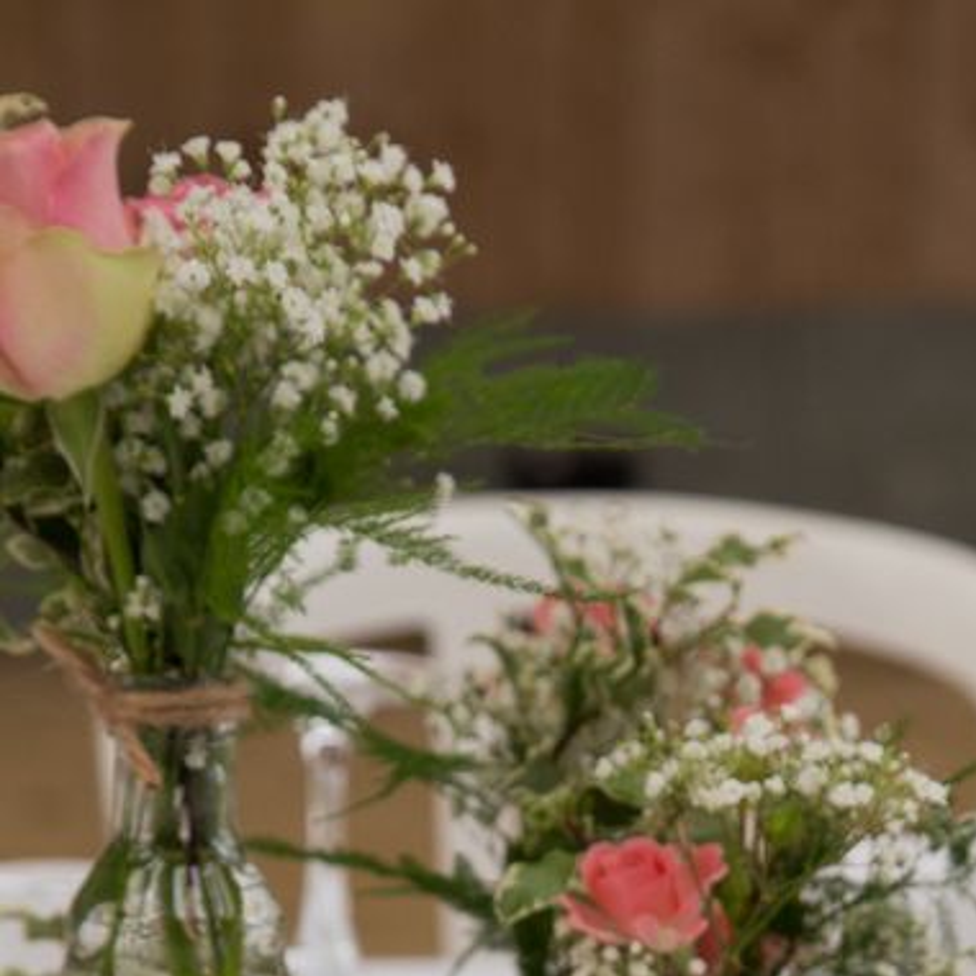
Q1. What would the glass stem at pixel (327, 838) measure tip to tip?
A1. 8 centimetres, roughly.

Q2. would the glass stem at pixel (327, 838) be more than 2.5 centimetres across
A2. No.

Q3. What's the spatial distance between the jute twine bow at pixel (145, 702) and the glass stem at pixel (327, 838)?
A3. Around 36 centimetres, point to point.

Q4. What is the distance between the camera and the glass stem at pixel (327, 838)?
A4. Its depth is about 160 centimetres.

